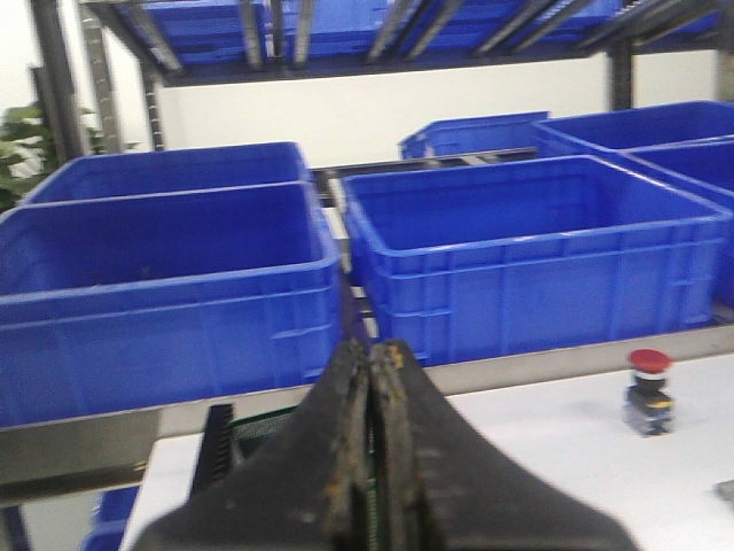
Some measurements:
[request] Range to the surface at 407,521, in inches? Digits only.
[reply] 2.4
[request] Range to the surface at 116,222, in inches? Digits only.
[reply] 32.4
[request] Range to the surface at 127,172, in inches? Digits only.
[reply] 42.3
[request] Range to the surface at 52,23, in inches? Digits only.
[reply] 43.7
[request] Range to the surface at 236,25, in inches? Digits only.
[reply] 66.0
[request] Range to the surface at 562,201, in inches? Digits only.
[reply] 36.1
